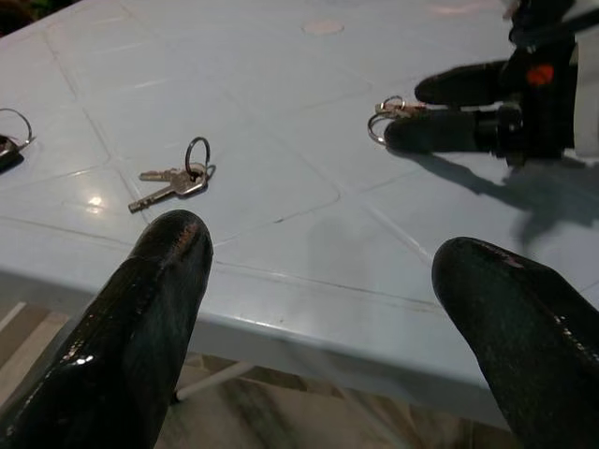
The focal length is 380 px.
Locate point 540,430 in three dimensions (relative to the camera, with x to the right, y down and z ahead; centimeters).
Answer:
(4.3, 3.8, 6.7)

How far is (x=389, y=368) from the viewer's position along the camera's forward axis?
16.3 centimetres

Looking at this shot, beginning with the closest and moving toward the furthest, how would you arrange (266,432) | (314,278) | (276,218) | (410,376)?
(410,376) → (314,278) → (276,218) → (266,432)

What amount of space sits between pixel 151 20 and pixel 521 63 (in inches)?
18.20

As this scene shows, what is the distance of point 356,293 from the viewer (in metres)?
0.186

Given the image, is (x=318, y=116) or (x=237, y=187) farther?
(x=318, y=116)

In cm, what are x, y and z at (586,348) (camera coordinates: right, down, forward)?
(4.5, 2.1, 5.9)

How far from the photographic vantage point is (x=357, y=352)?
16.6 cm

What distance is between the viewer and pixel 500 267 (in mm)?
78

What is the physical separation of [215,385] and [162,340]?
0.905 meters

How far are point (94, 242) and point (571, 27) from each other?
0.811 feet

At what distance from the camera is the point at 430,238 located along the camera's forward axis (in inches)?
8.16

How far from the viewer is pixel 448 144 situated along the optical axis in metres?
0.233

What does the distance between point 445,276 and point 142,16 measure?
55.6cm

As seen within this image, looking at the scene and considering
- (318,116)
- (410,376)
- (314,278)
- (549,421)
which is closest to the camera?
(549,421)

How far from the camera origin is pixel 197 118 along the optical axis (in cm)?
30.9

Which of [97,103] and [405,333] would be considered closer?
[405,333]

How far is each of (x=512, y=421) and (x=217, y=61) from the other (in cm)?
39.6

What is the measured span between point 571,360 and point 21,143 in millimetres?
360

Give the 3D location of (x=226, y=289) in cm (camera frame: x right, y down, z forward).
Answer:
(-3.8, 3.5, 19.1)

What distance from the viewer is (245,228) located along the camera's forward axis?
219 mm

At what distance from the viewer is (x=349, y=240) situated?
0.688ft

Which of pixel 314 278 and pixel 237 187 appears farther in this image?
pixel 237 187
